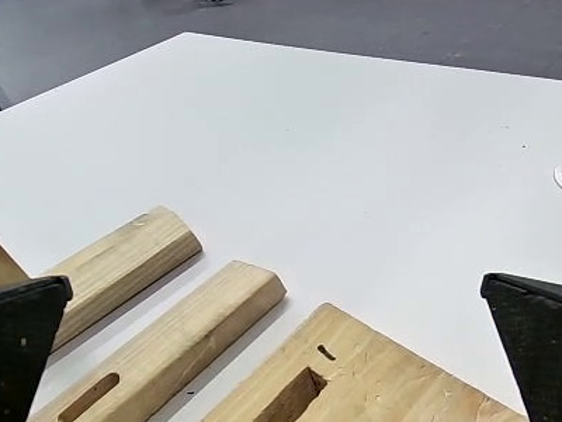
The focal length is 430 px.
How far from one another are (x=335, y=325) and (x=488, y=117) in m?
0.26

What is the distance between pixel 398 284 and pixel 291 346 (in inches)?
3.31

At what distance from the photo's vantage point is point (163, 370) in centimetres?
20.3

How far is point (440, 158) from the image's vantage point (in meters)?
0.34

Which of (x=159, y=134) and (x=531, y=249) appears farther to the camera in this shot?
(x=159, y=134)

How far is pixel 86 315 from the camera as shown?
25.6 cm

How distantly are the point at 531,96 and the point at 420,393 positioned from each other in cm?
32.3

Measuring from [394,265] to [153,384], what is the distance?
15.4cm

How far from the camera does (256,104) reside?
0.49 meters

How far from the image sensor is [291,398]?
0.585ft

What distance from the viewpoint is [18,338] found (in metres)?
0.07

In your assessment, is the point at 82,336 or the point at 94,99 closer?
the point at 82,336

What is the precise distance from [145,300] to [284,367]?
0.414ft

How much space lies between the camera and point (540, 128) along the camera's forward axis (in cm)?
34.6

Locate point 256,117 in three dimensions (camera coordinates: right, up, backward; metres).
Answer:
(-0.026, 0.098, -0.468)

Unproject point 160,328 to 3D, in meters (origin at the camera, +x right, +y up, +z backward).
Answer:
(-0.065, -0.064, -0.224)

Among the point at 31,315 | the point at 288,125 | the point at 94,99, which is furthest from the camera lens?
the point at 94,99

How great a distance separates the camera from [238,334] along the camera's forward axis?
0.23 m

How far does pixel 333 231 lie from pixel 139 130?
303 mm

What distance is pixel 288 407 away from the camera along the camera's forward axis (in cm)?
17.7

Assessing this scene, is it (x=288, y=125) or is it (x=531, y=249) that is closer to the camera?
(x=531, y=249)

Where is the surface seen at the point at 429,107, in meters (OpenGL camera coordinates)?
(0.135, 0.092, -0.409)

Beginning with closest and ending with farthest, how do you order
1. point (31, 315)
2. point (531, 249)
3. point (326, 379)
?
point (31, 315) → point (326, 379) → point (531, 249)
